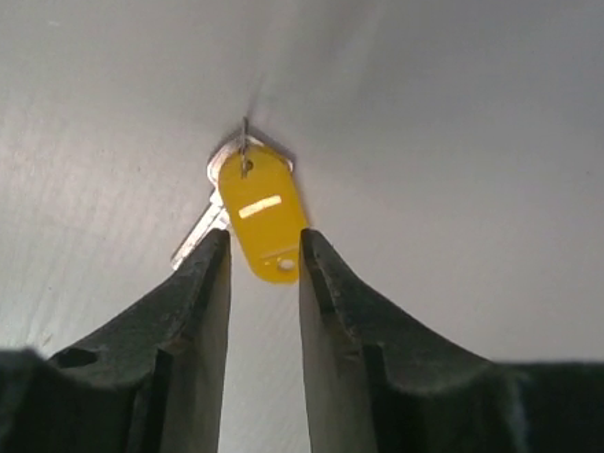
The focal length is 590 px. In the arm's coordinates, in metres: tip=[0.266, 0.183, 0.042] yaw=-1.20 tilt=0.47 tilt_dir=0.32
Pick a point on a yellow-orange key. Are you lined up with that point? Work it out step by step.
Yellow-orange key: at (254, 184)
Going straight down, the gripper lands at: (261, 190)
Gap right in the image ≈ -0.002 m
Gap up in the image ≈ 0.002 m
Image right, in the arm's axes = (cos(yaw), sin(yaw)) = (cos(-1.20), sin(-1.20)) = (0.362, -0.932)
Image up, in the arm's axes = (-sin(yaw), cos(yaw)) = (0.932, 0.362)
Move = gap right * image right + gap up * image up = -0.002 * (0.362, -0.932) + 0.002 * (0.932, 0.362) = (0.001, 0.003) m
Goal = tip + move = (0.266, 0.183) + (0.001, 0.003) = (0.267, 0.186) m
Length of the move = sqrt(0.001^2 + 0.003^2) = 0.003 m
Lined up (within 0.02 m)? 0.003 < 0.02, so yes
